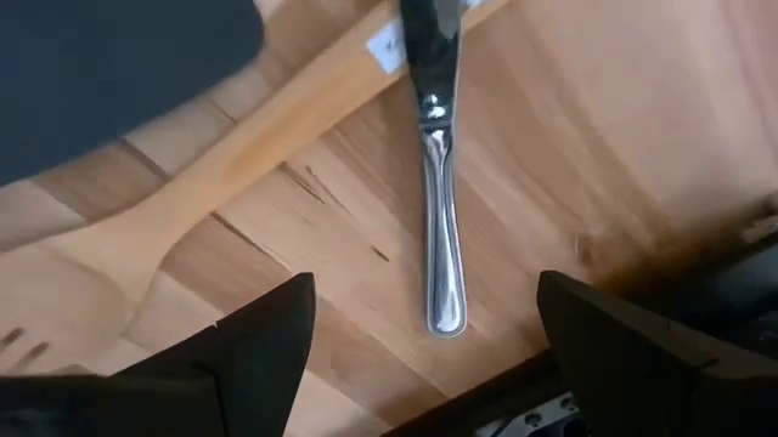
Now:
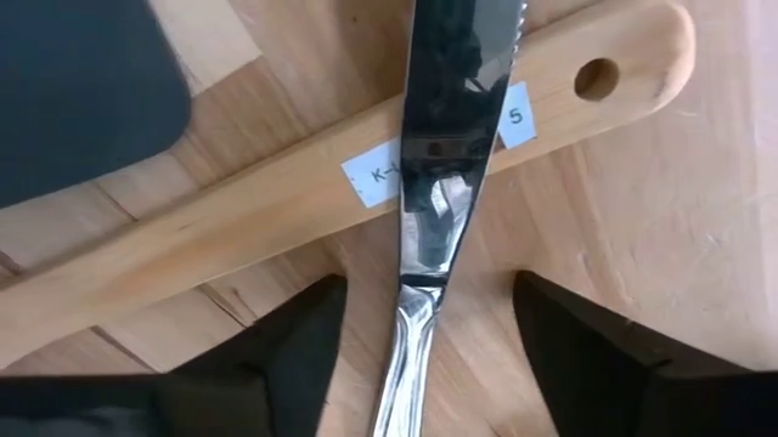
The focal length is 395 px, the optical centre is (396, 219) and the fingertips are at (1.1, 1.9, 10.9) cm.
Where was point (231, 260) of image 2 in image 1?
[302, 135]
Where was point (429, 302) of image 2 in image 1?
[443, 141]
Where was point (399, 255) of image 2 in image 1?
[416, 113]
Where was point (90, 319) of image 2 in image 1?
[214, 203]
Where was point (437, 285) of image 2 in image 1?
[445, 127]
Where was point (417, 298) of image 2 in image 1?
[435, 141]
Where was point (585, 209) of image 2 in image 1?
[544, 54]
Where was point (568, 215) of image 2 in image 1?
[533, 61]
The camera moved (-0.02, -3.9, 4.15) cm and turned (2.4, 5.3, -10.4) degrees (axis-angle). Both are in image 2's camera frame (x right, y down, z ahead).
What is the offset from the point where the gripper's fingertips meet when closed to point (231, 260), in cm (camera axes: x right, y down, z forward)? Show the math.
Match in image 1: (302, 135)
Lens distortion: small
Without the rotation = (302, 135) rotated by (-2.4, -5.3, 10.4) degrees = (279, 131)
Disparity in y = 131 - 260 = -129 px
Pixels from centre = 131 - 219 = -88 px
Depth = (focal length · move down - pixels from centre · move ahead) / disparity = (395 · (-3.9) - (-88) · 4.15) / (-129) = (-1540.5 - (-365.2)) / (-129) = -1175.3 / (-129) = 9.1 cm
Right of the camera = (x - centre x) · depth / focal length = (231 - 396) · 9.1 / 395 = -3.8 cm
Down from the camera = (y - centre y) · depth / focal length = (260 - 219) · 9.1 / 395 = 0.9 cm
Offset = (right, down, depth) - fingertips = (-3.8, 0.9, 9.1) - (1.1, 1.9, 10.9) = (-4.9, -1.0, -1.8) cm
Is that point where the fingertips would close? maybe
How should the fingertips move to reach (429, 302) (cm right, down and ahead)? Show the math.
Match in image 1: (443, 141)
Lens distortion: small
Without the rotation = (443, 141) rotated by (-2.4, -5.3, 10.4) degrees = (418, 165)
Disparity in y = 165 - 302 = -137 px
Pixels from centre = 165 - 219 = -54 px
Depth = (focal length · move down - pixels from centre · move ahead) / disparity = (395 · (-3.9) - (-54) · 4.15) / (-137) = (-1540.5 - (-224.1)) / (-137) = -1316.4 / (-137) = 9.6 cm
Right of the camera = (x - centre x) · depth / focal length = (429 - 396) · 9.6 / 395 = 0.8 cm
Down from the camera = (y - centre y) · depth / focal length = (302 - 219) · 9.6 / 395 = 2.0 cm
Offset = (right, down, depth) - fingertips = (0.8, 2.0, 9.6) - (1.1, 1.9, 10.9) = (-0.3, 0.1, -1.3) cm
Is that point where the fingertips would close? yes
